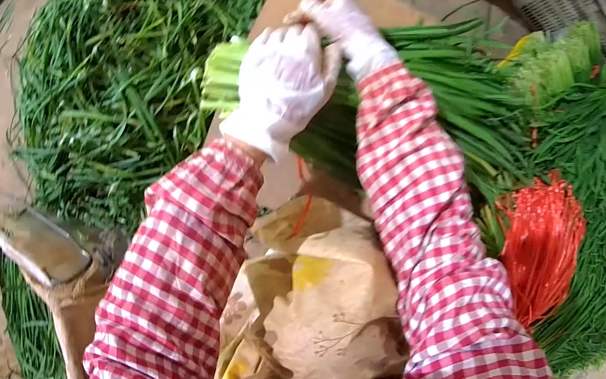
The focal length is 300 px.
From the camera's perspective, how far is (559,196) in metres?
0.393

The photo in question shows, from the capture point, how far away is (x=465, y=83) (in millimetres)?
325

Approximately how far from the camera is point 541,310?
407 mm

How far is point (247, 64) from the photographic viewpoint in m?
0.269

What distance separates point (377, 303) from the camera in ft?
0.771

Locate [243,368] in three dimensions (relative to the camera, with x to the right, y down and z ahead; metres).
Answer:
(-0.085, 0.245, 0.348)

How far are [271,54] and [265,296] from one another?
239 millimetres

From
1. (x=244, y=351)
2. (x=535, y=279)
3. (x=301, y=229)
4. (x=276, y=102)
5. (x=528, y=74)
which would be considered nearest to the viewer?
(x=276, y=102)

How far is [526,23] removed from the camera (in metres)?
0.611

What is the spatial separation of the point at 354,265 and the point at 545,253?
43.6 centimetres

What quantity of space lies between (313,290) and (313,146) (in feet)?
0.560

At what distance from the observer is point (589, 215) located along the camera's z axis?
1.433 ft

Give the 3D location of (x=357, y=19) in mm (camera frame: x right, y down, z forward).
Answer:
(56, -180, 274)

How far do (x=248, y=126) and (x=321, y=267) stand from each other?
0.149 metres

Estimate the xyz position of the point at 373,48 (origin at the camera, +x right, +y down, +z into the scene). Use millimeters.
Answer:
(71, -144, 273)

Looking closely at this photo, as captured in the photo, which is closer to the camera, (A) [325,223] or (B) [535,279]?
(A) [325,223]

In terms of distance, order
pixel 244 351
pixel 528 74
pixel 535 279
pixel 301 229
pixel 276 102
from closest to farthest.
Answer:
pixel 276 102, pixel 301 229, pixel 244 351, pixel 535 279, pixel 528 74

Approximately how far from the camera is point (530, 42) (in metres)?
0.593

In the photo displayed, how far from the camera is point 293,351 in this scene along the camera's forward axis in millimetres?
229

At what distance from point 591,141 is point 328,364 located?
0.672m

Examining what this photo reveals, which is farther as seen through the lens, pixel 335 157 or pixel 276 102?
pixel 335 157

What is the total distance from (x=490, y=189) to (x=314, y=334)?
0.390 metres

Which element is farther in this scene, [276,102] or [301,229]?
[301,229]
